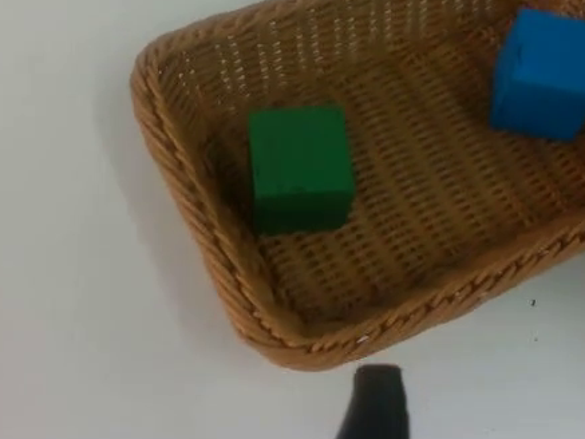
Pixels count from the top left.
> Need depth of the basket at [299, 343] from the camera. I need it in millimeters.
Estimated at 360 millimeters.
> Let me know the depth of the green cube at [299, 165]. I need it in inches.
15.9 inches.
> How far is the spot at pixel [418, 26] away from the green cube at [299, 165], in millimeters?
146 millimeters or so.
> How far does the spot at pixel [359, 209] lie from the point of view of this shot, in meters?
The depth is 0.453 meters.
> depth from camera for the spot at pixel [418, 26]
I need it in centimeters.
The spot at pixel [418, 26] sits about 49.1 centimeters away.
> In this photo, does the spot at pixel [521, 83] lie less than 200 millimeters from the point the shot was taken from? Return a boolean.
false
